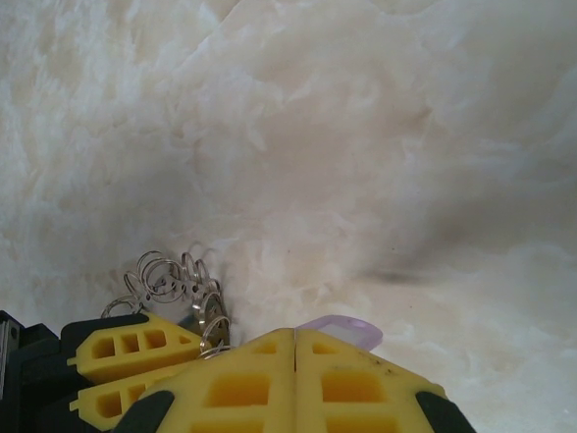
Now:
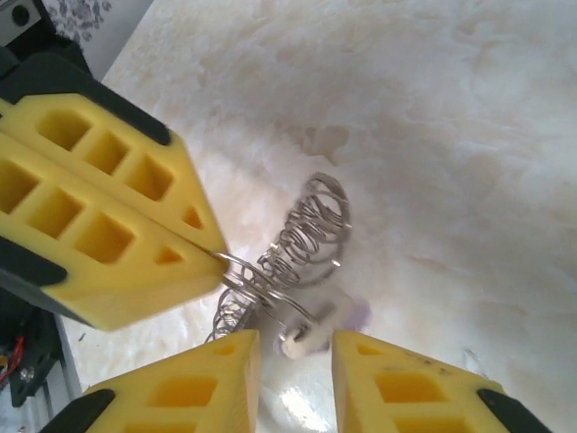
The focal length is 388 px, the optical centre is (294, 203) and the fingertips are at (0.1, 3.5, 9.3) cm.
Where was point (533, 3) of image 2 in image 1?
[210, 95]
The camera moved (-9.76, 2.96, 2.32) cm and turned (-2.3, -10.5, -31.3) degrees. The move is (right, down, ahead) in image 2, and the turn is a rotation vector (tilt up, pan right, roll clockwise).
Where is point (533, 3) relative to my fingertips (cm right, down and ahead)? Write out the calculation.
Match in image 1: (210, 95)
Lens distortion: small
Corrected for the turn = (210, 95) rotated by (2.3, 10.5, 31.3) degrees = (351, 70)
Disparity in x = 351 - 533 = -182 px
Pixels from centre = 351 - 294 = 57 px
Depth = (focal length · move right - pixels from centre · move ahead) / disparity = (388 · (-9.76) - 57 · 2.32) / (-182) = (-3786.88 - 132.24) / (-182) = -3919.12 / (-182) = 21.5 cm
Right of the camera ≈ 13.4 cm
Down from the camera ≈ -11.3 cm
Offset = (right, down, depth) - fingertips = (13.4, -11.3, 21.5) - (0.1, 3.5, 9.3) = (13.3, -14.8, 12.2) cm
Would the fingertips close on that exact spot? no
